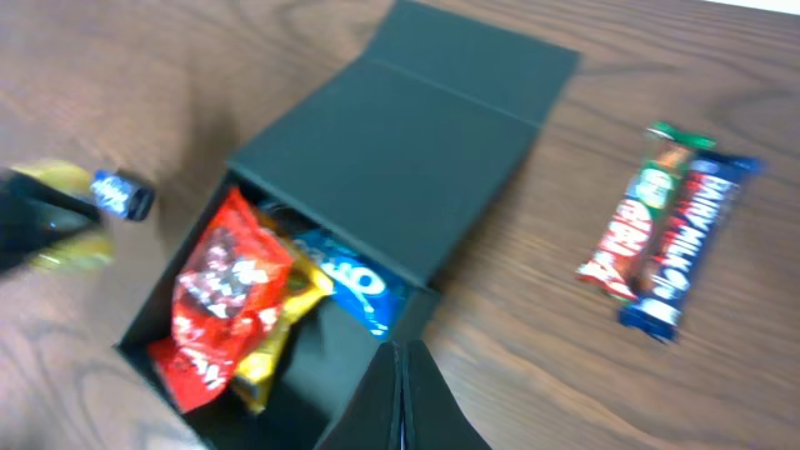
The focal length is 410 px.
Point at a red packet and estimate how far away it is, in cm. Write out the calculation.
Position in the image: (234, 274)
Opposite edges: (172, 391), (266, 231)
Span in the image = √((266 − 172)² + (391 − 231)²) = 186 px
Physical span ≈ 13.9 cm
Depth = focal length × physical span ÷ span in the image = 410 × 13.9 ÷ 186 = 30.6 cm
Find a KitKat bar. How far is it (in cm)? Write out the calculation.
Position in the image: (609, 270)
Opposite edges: (603, 289), (683, 133)
Span in the image = √((683 − 603)² + (289 − 133)²) = 175 px
Physical span ≈ 13.2 cm
Depth = focal length × physical span ÷ span in the image = 410 × 13.2 ÷ 175 = 30.9 cm
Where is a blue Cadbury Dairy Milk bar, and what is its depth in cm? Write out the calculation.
Position in the image: (720, 173)
Opposite edges: (644, 330), (730, 157)
Span in the image = √((730 − 644)² + (330 − 157)²) = 193 px
Physical span ≈ 13.9 cm
Depth = focal length × physical span ÷ span in the image = 410 × 13.9 ÷ 193 = 29.5 cm
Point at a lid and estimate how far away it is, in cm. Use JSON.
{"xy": [390, 156], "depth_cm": 33.2}
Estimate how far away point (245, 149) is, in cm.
34.4
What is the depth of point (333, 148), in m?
0.341
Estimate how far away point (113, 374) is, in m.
0.426
